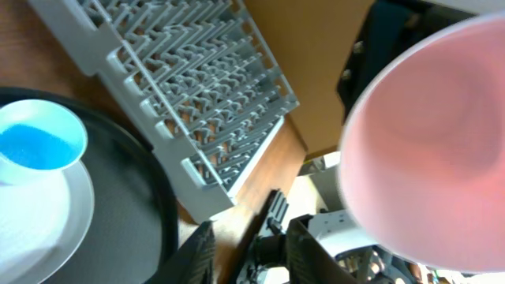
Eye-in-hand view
Compared with the round black tray near (129, 244), the blue cup sits to the left in the photo.
Vertical direction of the round black tray near (129, 244) from the blue cup in the frame: down
